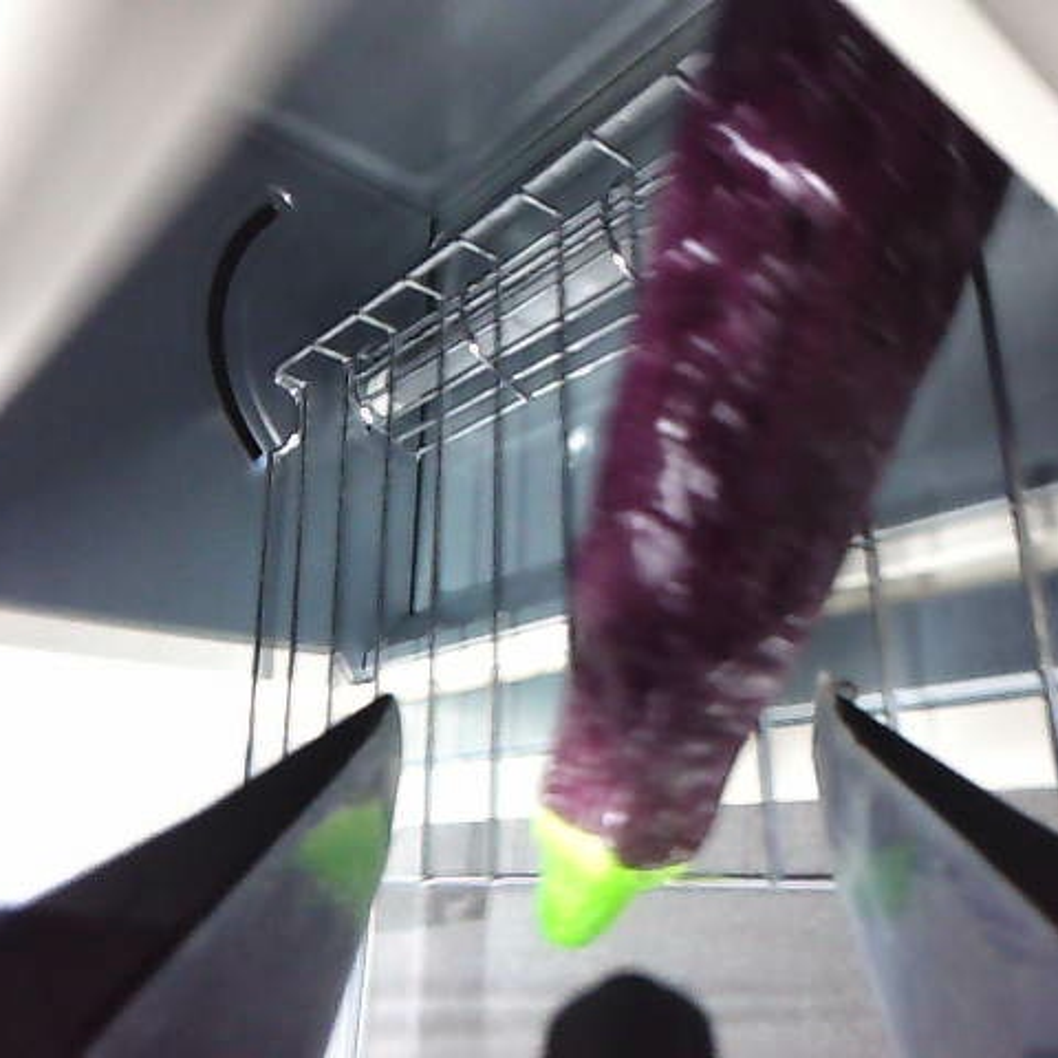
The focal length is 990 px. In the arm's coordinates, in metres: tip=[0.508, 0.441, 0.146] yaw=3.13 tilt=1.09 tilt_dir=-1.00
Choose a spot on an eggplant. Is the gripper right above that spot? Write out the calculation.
Eggplant: at (768, 419)
Where the gripper would land: (664, 730)
Gap right in the image ≈ 0.028 m
Gap up in the image ≈ 0.034 m
Image right, in the arm's axes = (cos(yaw), sin(yaw)) = (cos(3.13), sin(3.13)) = (-1.000, 0.012)
Image up, in the arm's axes = (-sin(yaw), cos(yaw)) = (-0.012, -1.000)
Move = gap right × image right + gap up × image up = 0.028 × (-1.000, 0.012) + 0.034 × (-0.012, -1.000) = (-0.028, -0.034) m
Target = tip + move = (0.508, 0.441) + (-0.028, -0.034) = (0.480, 0.407) m
Length of the move = √((-0.028)² + (-0.034)²) = 0.044 m
Lined up (within 0.02 m)? 0.044 ≥ 0.02, so no
